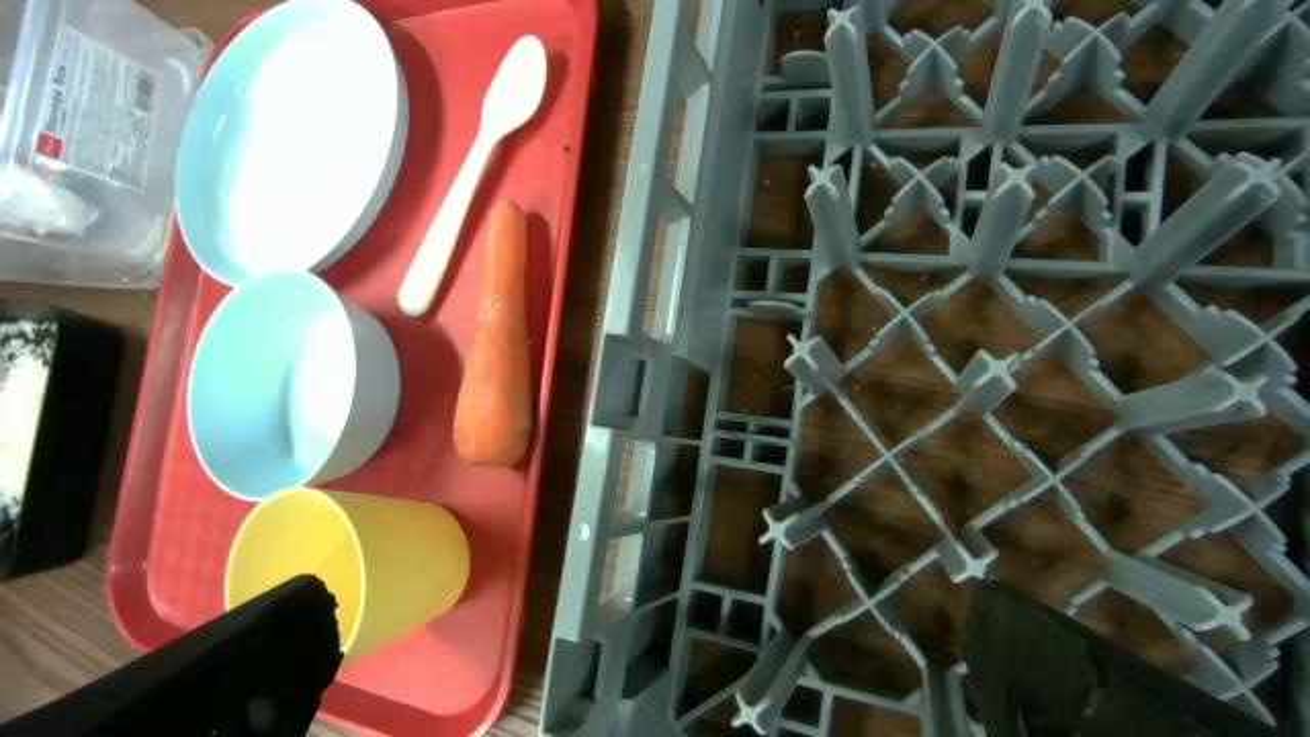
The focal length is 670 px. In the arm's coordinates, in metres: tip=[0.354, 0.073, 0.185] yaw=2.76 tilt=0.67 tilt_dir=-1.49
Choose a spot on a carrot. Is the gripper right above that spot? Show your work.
Carrot: at (494, 410)
Where the gripper would land: (767, 545)
Error right in the image ≈ -0.132 m
Error up in the image ≈ 0.048 m
Image right, in the arm's axes = (cos(yaw), sin(yaw)) = (cos(2.76), sin(2.76)) = (-0.928, 0.372)
Image up, in the arm's axes = (-sin(yaw), cos(yaw)) = (-0.372, -0.928)
Move = error right × image right + error up × image up = -0.132 × (-0.928, 0.372) + 0.048 × (-0.372, -0.928) = (0.105, -0.094) m
Goal = tip + move = (0.354, 0.073) + (0.105, -0.094) = (0.459, -0.021) m
Length of the move = √(0.105² + (-0.094)²) = 0.141 m
Lined up (within 0.02 m)? 0.141 ≥ 0.02, so no
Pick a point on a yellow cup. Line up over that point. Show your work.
Yellow cup: at (383, 545)
Where the gripper would land: (767, 545)
Error right in the image ≈ -0.159 m
Error up in the image ≈ -0.009 m
Image right, in the arm's axes = (cos(yaw), sin(yaw)) = (cos(2.76), sin(2.76)) = (-0.928, 0.372)
Image up, in the arm's axes = (-sin(yaw), cos(yaw)) = (-0.372, -0.928)
Move = error right × image right + error up × image up = -0.159 × (-0.928, 0.372) + (-0.009) × (-0.372, -0.928) = (0.151, -0.051) m
Goal = tip + move = (0.354, 0.073) + (0.151, -0.051) = (0.505, 0.022) m
Length of the move = √(0.151² + (-0.051)²) = 0.159 m
Lined up before the move (within 0.02 m)? 0.159 ≥ 0.02, so no
